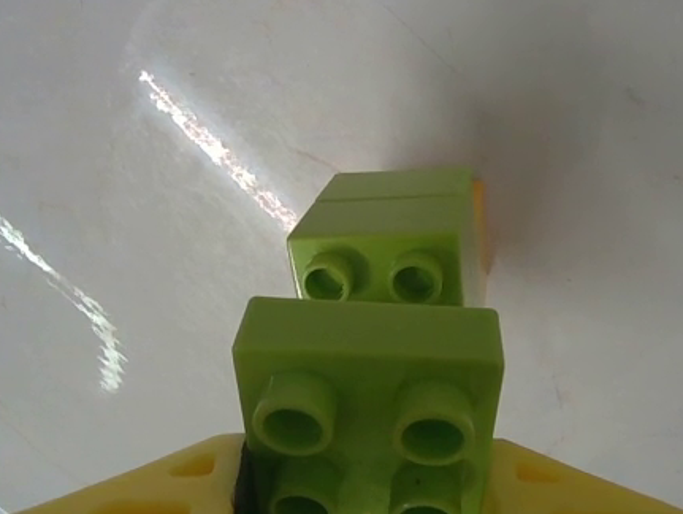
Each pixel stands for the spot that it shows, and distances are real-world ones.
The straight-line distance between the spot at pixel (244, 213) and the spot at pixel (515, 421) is 115 mm.
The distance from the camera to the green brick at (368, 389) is 77 mm.
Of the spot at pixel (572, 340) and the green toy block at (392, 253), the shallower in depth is the green toy block at (392, 253).
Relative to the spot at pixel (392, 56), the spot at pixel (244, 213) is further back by 33 mm.
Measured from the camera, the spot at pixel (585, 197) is 173 mm away.
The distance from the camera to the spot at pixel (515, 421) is 212 mm.
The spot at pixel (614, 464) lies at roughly 209 mm from the camera.
